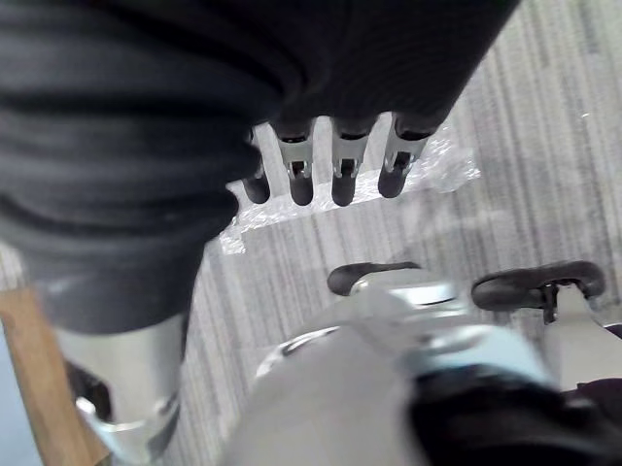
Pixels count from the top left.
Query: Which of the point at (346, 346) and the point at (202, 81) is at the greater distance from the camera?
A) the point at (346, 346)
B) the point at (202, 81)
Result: A
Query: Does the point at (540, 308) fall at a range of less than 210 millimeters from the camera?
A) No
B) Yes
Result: A
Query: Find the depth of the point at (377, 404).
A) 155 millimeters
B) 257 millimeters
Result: A
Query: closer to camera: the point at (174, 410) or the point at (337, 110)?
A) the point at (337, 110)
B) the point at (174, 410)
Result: A
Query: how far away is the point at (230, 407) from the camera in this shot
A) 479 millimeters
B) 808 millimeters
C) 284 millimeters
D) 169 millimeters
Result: B
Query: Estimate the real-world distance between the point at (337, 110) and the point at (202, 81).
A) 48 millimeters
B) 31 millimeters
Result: A
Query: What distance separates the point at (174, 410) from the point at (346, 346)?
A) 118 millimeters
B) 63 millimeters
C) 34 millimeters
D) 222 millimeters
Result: A
